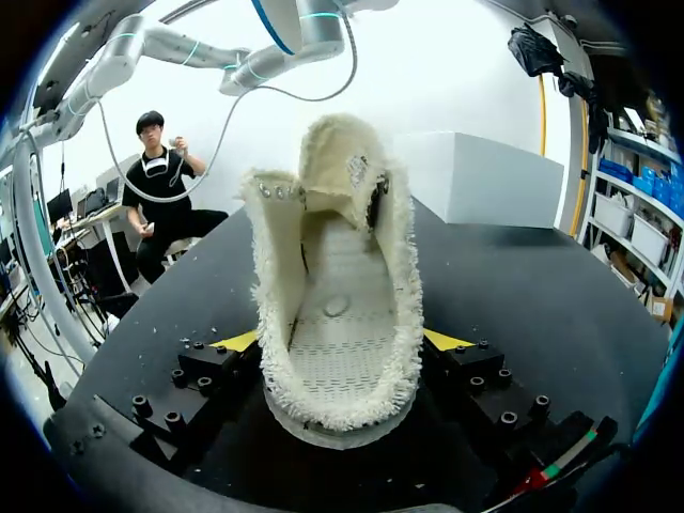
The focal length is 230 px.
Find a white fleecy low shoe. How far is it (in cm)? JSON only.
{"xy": [338, 294], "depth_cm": 16.2}
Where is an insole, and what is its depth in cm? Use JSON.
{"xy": [343, 336], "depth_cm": 12.6}
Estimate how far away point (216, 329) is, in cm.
13.6
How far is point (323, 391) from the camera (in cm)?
9.2
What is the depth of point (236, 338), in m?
0.094
